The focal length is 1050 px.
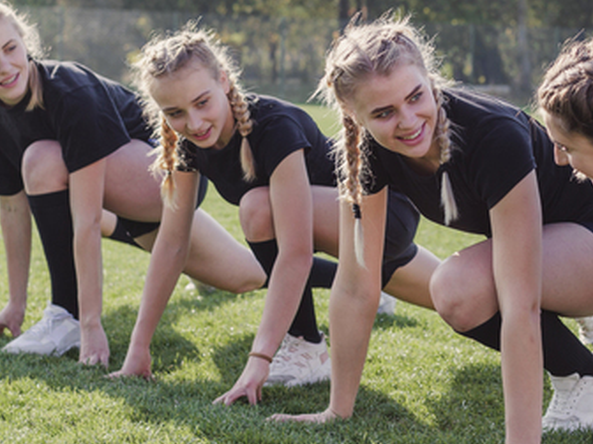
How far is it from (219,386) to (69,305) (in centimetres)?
99

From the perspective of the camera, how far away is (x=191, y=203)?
14.2 feet

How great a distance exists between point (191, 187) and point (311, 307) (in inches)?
28.9

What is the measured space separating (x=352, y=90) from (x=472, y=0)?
3261 centimetres

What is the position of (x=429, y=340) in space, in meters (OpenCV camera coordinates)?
(0.61, 0.55, 4.89)

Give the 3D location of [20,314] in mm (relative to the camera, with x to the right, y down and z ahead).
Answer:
(-1285, 425, 5076)

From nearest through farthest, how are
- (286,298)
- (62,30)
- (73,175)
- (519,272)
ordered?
(519,272)
(286,298)
(73,175)
(62,30)

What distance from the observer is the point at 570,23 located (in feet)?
118

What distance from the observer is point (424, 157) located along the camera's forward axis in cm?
341

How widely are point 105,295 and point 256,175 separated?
6.37 feet

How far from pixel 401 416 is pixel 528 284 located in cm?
84

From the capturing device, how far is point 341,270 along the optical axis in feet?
11.9

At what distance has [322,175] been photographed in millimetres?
4557

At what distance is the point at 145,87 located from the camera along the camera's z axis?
3.89 metres

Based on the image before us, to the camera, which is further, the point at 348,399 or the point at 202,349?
the point at 202,349

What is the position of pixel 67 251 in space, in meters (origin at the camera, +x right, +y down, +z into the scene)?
(-1.02, 0.12, 4.82)

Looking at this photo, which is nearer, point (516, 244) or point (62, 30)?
point (516, 244)

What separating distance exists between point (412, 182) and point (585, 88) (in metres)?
1.00

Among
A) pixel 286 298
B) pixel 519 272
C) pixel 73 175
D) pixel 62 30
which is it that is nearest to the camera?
pixel 519 272

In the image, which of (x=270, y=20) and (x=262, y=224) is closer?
(x=262, y=224)

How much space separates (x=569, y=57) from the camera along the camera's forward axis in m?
2.78

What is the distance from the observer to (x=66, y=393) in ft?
13.3

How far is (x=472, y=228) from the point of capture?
371 cm
